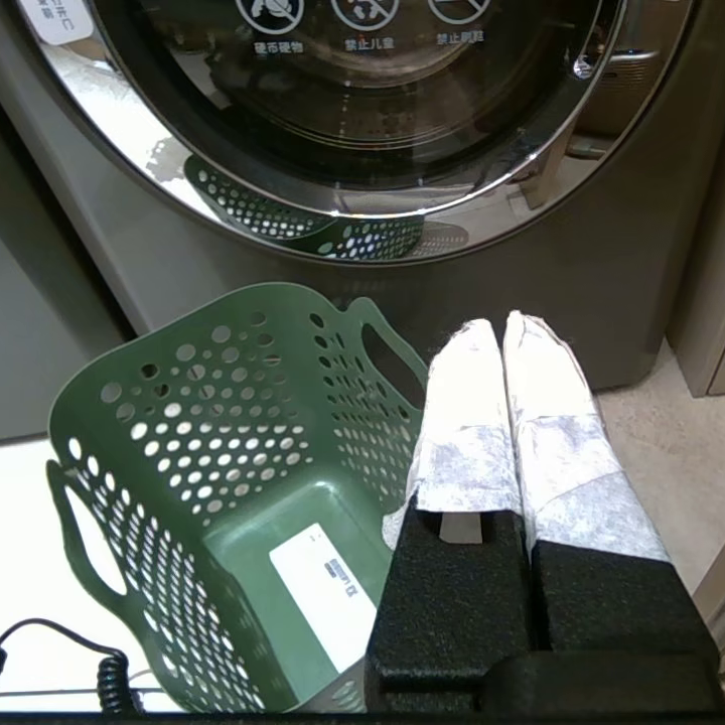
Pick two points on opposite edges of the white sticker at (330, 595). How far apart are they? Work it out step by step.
Physical size ≈ 6.9 cm
Edge pixels: (302, 613), (357, 580)
Size in the image = √((357 − 302)² + (613 − 580)²) = 64 px
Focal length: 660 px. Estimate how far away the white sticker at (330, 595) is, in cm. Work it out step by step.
Distance from the camera = focal length × physical size ÷ size in the image = 660 × 6.9 ÷ 64 = 71.2 cm
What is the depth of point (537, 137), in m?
0.570
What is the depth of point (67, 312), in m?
0.747
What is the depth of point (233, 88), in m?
0.529
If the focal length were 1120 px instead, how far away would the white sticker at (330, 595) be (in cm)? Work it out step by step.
Distance from the camera = focal length × physical size ÷ size in the image = 1120 × 6.9 ÷ 64 = 120.8 cm
